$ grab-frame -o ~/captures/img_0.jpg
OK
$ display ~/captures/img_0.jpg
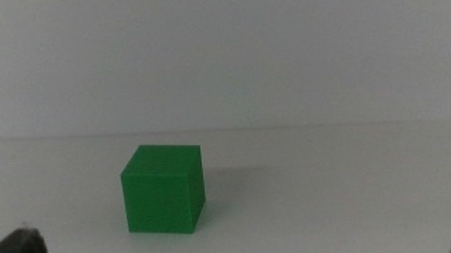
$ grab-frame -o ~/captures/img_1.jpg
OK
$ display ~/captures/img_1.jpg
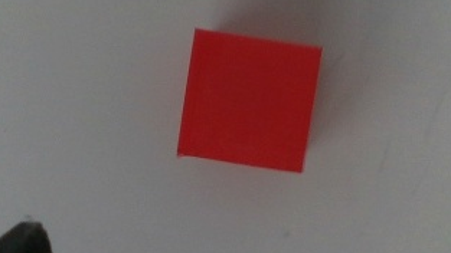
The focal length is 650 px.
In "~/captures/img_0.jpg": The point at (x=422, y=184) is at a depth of 542 mm.
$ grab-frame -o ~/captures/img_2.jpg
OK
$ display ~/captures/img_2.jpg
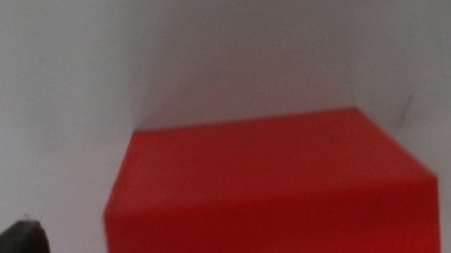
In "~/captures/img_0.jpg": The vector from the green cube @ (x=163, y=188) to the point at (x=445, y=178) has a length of 237 mm.
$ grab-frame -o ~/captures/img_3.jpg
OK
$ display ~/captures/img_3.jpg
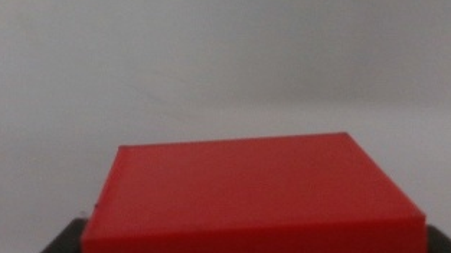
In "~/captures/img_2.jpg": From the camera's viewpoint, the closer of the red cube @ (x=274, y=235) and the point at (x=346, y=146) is the red cube @ (x=274, y=235).
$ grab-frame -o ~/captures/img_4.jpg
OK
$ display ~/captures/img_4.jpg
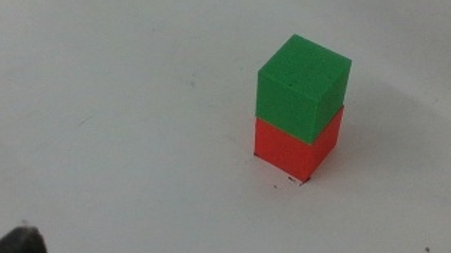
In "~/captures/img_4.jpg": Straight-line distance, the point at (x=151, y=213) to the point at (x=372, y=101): 224 mm.
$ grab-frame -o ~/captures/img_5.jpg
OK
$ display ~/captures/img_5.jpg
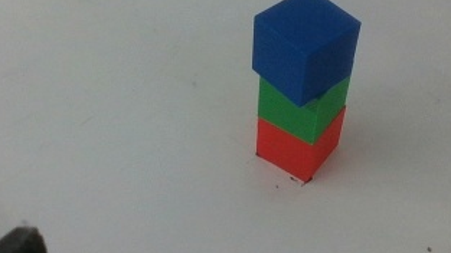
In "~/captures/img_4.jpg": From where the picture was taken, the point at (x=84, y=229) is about 492 mm away.
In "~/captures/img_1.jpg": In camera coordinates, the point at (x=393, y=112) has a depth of 297 mm.
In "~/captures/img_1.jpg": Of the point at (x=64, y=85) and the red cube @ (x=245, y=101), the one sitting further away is the point at (x=64, y=85).
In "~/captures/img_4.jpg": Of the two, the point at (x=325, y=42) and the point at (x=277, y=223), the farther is the point at (x=325, y=42).
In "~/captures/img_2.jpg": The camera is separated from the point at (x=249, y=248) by 102 mm.
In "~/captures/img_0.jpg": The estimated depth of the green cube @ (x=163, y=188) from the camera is 479 mm.
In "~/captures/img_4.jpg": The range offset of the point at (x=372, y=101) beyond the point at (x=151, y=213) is 83 mm.
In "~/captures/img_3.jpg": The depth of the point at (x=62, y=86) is 196 mm.
